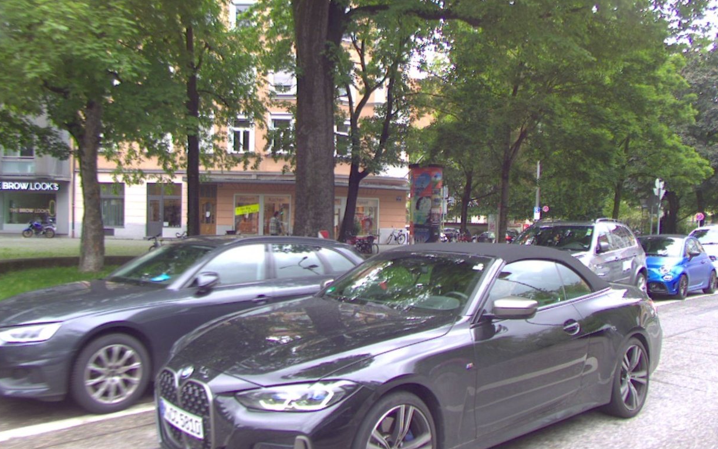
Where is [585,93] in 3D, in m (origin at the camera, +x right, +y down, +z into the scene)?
(7.84, -4.42, 21.26)

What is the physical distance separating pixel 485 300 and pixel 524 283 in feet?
1.15

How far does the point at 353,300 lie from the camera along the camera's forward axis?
419cm

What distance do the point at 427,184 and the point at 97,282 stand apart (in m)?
20.9

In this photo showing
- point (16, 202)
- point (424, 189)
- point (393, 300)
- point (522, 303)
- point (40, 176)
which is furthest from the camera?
point (16, 202)

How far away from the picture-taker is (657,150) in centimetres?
2779

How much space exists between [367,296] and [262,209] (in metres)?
30.2

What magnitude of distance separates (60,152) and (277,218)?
1207 cm

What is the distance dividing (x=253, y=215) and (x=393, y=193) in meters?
9.40

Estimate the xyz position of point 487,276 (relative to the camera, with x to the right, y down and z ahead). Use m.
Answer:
(0.87, 0.35, 4.08)

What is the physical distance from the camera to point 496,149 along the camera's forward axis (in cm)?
2215

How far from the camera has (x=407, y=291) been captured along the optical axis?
556 centimetres

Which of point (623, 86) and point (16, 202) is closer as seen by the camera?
point (623, 86)

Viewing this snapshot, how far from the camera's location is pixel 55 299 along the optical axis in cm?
473

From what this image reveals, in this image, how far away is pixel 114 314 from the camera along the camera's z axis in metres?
4.66

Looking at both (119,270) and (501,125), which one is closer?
(119,270)

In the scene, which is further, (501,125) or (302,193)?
(501,125)

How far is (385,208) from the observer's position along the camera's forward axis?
38443 millimetres

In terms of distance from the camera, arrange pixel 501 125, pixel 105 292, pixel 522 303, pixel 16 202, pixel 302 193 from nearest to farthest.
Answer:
1. pixel 522 303
2. pixel 105 292
3. pixel 302 193
4. pixel 501 125
5. pixel 16 202

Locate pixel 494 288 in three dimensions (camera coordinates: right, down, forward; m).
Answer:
(0.88, 0.41, 3.94)

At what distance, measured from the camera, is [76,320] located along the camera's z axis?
14.4 feet

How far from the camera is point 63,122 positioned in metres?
12.3

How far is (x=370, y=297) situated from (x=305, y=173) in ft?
29.9
